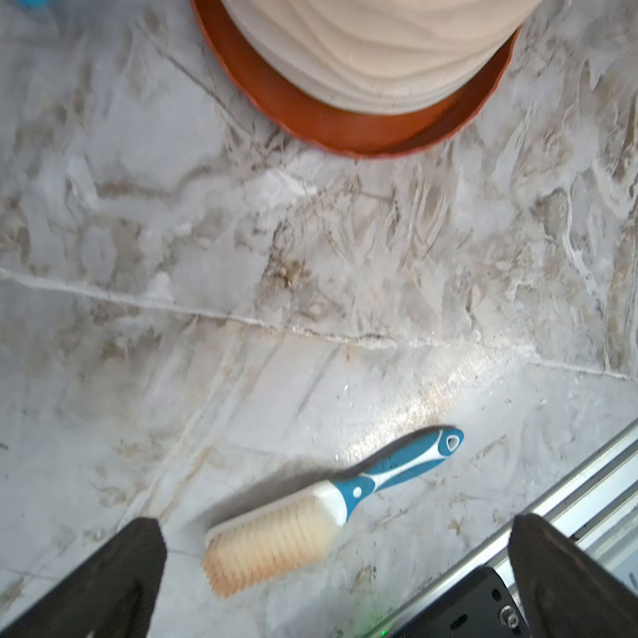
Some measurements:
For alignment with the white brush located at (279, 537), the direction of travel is left.
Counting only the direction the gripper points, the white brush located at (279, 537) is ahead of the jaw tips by 0.09 m.
